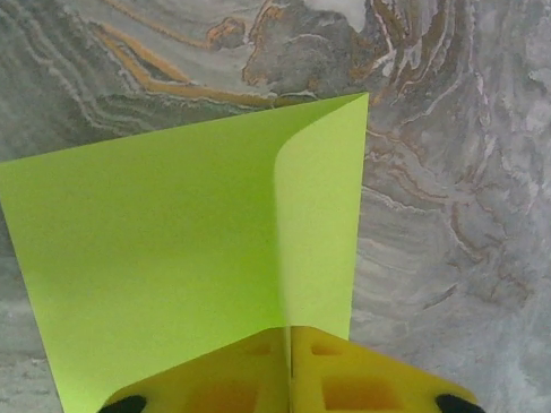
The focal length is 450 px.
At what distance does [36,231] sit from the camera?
0.088 metres

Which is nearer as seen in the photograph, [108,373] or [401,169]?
[108,373]

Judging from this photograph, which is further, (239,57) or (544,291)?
(544,291)

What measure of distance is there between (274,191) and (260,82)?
0.091 feet

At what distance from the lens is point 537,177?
0.216 meters

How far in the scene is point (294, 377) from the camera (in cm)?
7.0

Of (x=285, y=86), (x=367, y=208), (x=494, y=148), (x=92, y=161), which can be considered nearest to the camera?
(x=92, y=161)

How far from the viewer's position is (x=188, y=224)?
0.103 metres

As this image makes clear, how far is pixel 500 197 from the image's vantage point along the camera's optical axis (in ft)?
0.661

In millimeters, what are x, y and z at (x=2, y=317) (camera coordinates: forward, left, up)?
(93, 56, -23)

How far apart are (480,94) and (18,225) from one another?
152 millimetres

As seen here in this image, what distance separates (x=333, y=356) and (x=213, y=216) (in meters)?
0.044

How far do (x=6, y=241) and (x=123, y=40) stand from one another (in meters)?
0.045

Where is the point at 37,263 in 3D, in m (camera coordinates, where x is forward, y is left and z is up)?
(0.091, 0.048, -0.011)

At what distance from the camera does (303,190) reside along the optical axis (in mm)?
122

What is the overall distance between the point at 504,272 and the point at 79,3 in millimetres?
235

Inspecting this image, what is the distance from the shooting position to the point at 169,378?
2.78 inches

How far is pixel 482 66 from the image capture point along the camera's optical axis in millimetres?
154

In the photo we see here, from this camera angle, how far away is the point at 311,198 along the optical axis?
126mm

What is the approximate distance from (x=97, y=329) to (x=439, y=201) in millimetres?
129

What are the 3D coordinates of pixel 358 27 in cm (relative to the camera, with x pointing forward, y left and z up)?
(11.5, -2.2, 4.8)

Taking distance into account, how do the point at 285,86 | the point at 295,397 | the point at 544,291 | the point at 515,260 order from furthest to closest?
the point at 544,291 > the point at 515,260 > the point at 285,86 > the point at 295,397
